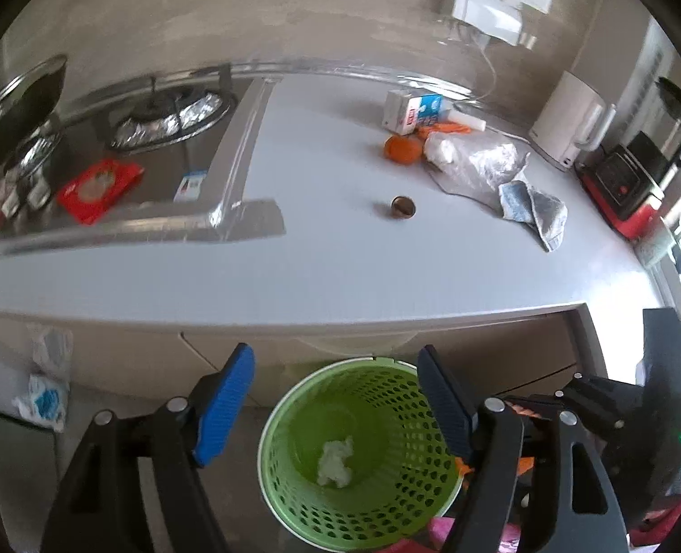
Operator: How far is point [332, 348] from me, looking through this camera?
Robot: It's 30.2 cm away.
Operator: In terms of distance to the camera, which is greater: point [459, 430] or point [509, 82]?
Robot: Point [509, 82] lies farther out.
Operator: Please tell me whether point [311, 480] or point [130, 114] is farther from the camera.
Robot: Point [311, 480] is farther.
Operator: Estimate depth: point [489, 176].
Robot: About 28.9 cm from the camera.
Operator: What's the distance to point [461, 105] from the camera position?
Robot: About 54.0 cm.
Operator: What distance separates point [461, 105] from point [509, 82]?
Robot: It comes to 19.7 cm.
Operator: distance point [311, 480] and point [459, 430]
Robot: About 50.1 cm apart.
